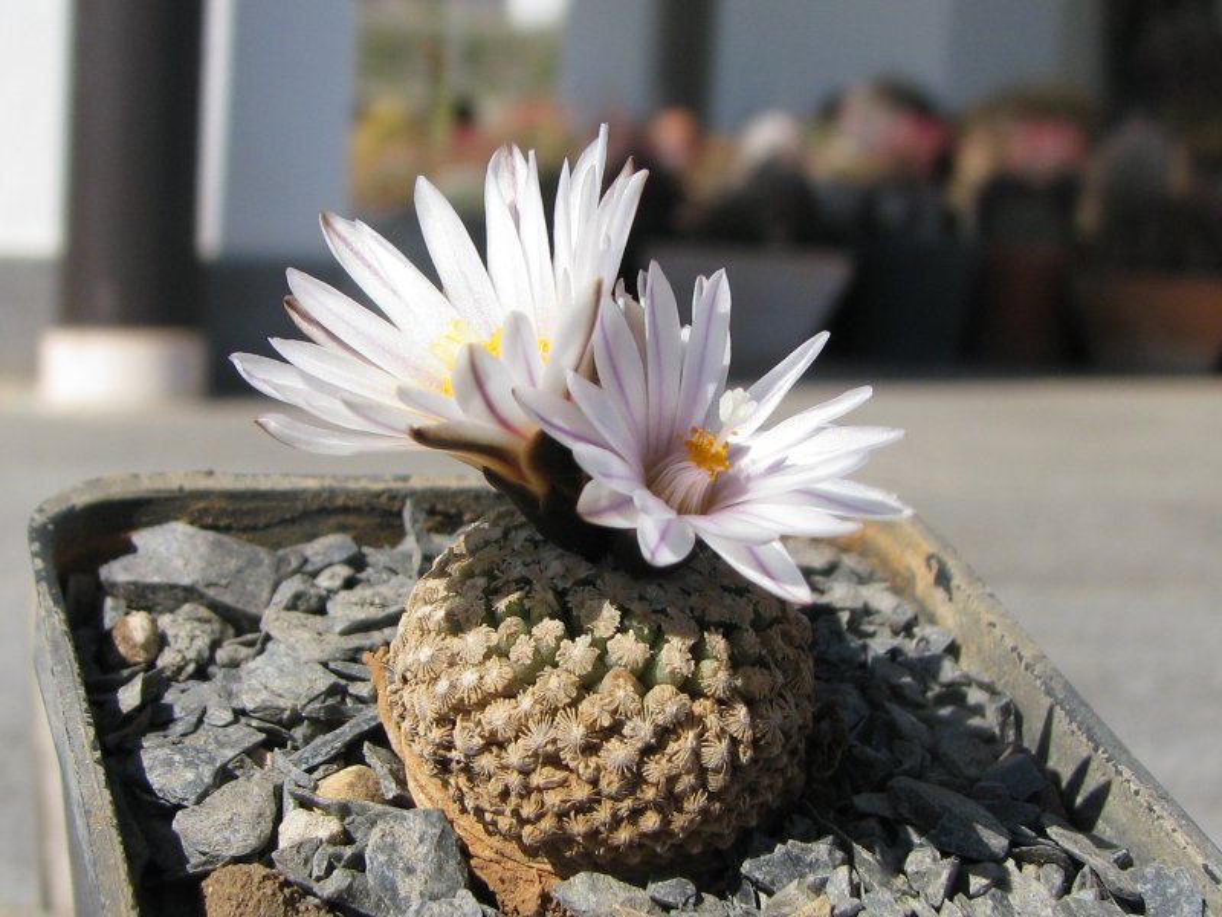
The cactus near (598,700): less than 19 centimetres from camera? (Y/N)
Y.
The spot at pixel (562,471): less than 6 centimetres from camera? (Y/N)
N.
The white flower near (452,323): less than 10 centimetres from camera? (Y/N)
N.
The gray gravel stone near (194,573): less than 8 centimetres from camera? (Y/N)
N.
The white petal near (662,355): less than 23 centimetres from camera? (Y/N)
Y.
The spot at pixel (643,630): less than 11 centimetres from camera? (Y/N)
N.
